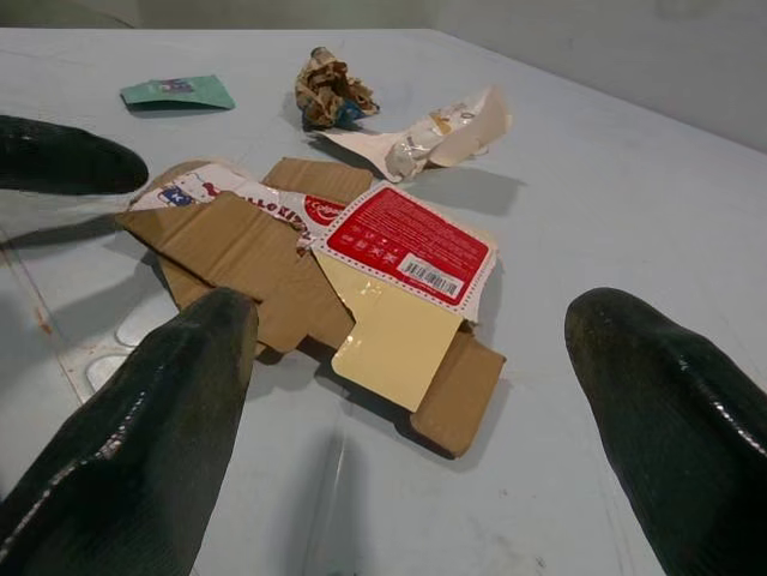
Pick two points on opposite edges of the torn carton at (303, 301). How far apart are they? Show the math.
True size ≈ 19.2 cm
Edges: (140, 211), (487, 402)
Apparent size = √((487 - 140)² + (402 - 211)²) = 396 px
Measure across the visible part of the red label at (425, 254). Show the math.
True size ≈ 7.4 cm
Edges: (351, 213), (471, 280)
Apparent size = √((471 - 351)² + (280 - 213)²) = 137 px
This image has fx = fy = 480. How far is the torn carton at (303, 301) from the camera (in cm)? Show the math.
Distance from the camera = focal length × true size / apparent size = 480 × 19.2 / 396 = 23.3 cm
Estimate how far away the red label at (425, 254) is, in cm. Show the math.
Distance from the camera = focal length × true size / apparent size = 480 × 7.4 / 137 = 25.9 cm
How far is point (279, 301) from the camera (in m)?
0.219
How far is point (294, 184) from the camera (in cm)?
30.6
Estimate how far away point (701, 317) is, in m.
0.297
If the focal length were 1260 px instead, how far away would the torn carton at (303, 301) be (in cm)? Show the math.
Distance from the camera = focal length × true size / apparent size = 1260 × 19.2 / 396 = 61.1 cm
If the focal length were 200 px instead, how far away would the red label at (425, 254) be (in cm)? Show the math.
Distance from the camera = focal length × true size / apparent size = 200 × 7.4 / 137 = 10.8 cm
